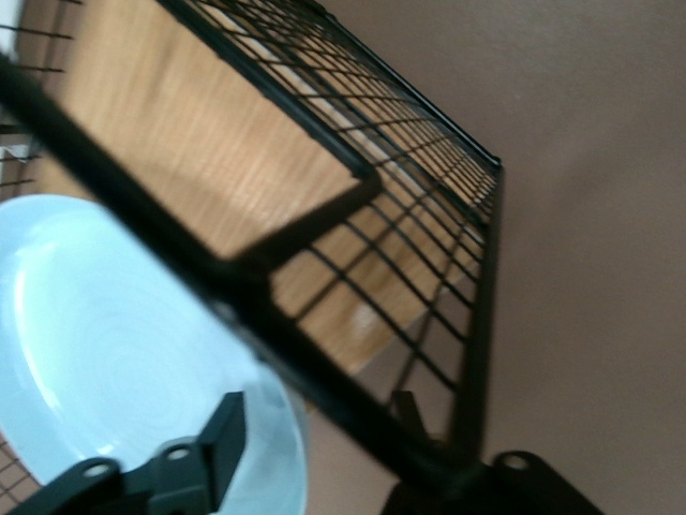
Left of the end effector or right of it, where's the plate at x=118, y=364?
Left.
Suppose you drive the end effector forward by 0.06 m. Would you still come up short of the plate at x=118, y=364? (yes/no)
No.
